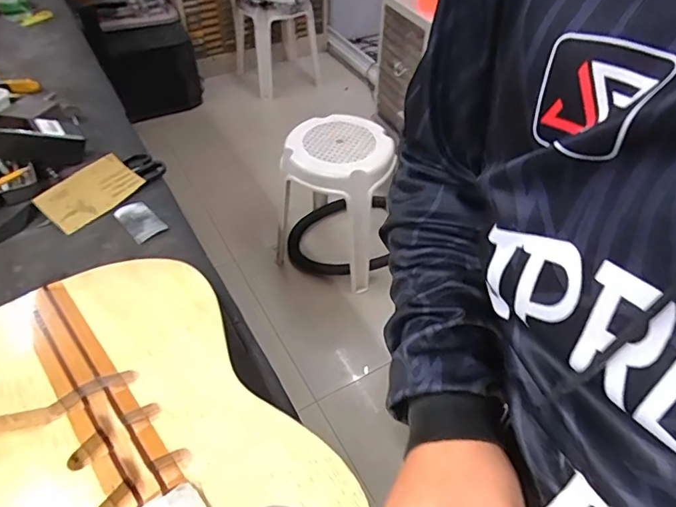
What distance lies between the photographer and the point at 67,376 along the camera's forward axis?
1.642 feet

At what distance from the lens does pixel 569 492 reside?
0.261 metres

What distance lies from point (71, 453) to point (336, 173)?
95.9 centimetres

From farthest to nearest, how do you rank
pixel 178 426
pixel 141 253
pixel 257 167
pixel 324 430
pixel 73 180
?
pixel 257 167, pixel 324 430, pixel 73 180, pixel 141 253, pixel 178 426

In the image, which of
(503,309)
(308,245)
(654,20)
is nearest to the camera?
(654,20)

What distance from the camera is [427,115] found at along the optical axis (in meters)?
0.327

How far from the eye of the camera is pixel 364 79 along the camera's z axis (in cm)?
229.2

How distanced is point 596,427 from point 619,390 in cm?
3.1

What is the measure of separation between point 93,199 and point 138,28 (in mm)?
1573

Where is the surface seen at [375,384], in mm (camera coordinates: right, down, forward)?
(104, 357, 1337)

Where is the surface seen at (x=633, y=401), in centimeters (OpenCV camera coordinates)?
(12.1, 6.0, 19.7)

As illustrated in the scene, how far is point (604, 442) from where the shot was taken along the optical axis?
21.8cm

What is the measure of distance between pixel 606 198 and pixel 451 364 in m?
0.141

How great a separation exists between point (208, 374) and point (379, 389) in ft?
2.899

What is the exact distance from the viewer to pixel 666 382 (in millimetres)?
184

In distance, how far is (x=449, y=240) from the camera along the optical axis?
1.123ft

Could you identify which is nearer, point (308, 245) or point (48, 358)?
point (48, 358)

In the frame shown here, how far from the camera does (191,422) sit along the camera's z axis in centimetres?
47.1

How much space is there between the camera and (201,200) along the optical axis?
6.042ft

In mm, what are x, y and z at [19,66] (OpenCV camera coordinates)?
(-649, -381, 1007)

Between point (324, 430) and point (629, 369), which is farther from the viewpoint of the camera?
point (324, 430)

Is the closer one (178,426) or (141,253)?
(178,426)

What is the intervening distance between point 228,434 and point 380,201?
51.83 inches
